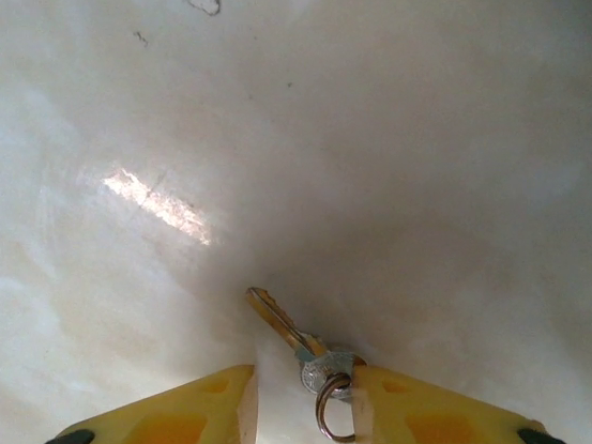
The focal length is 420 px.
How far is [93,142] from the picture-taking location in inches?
3.28

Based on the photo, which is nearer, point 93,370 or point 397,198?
point 397,198

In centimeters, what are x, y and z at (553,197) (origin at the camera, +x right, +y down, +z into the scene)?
(4.8, -0.5, 7.7)

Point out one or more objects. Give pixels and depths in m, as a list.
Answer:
- key (301, 342): 0.089 m

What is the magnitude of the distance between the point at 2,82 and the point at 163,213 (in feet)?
0.127

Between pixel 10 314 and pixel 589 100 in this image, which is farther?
pixel 10 314

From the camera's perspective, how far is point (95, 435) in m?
0.063

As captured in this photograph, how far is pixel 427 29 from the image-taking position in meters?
0.071

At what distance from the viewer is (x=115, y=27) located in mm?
76

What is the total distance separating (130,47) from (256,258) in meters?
0.046

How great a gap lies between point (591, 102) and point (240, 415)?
82 mm

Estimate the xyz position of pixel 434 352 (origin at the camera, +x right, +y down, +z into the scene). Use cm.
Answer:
(3.0, 2.8, 9.0)

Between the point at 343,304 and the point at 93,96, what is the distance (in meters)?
0.064

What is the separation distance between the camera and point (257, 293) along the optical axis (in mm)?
89

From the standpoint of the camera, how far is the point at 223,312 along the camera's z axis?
3.63 inches

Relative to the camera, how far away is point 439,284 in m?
0.085

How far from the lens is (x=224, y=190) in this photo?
8.4 cm
